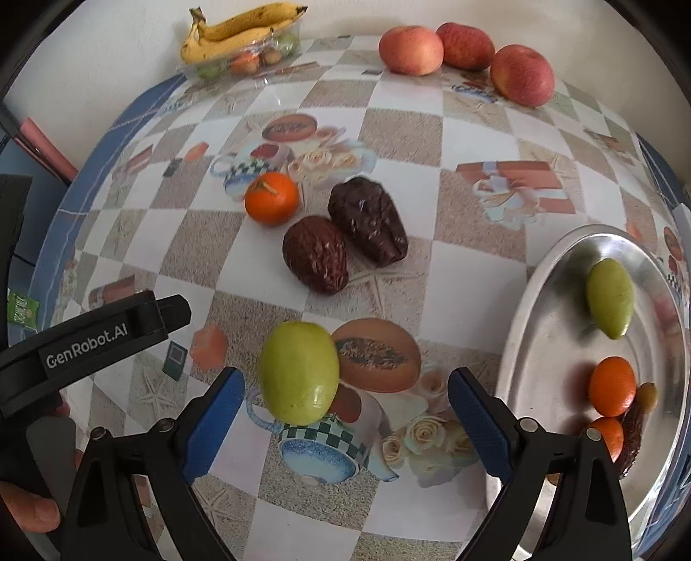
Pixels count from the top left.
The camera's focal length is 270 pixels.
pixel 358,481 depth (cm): 12.2
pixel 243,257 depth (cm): 17.0
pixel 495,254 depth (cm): 14.8
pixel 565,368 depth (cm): 12.1
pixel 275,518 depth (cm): 11.8
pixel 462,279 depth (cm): 14.7
